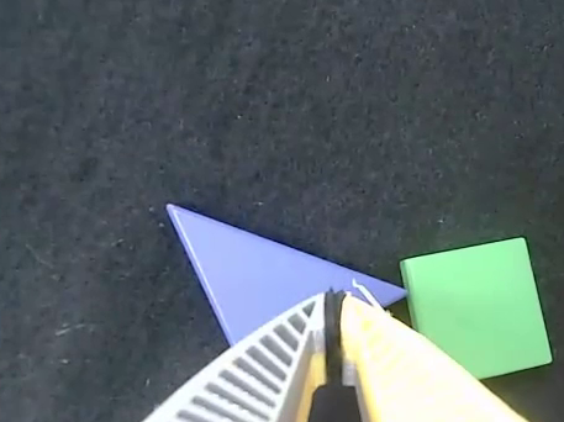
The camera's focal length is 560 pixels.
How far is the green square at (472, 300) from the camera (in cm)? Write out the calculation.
Physical size ≈ 3.5 cm
Opposite edges: (461, 248), (490, 377)
Size in the image = √((490 - 461)² + (377 - 248)²) = 132 px
Distance = focal length · physical size / size in the image = 560 · 3.5 / 132 = 14.8 cm
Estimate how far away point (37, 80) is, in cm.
14.7
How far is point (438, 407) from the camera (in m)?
0.094
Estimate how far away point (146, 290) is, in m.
0.145
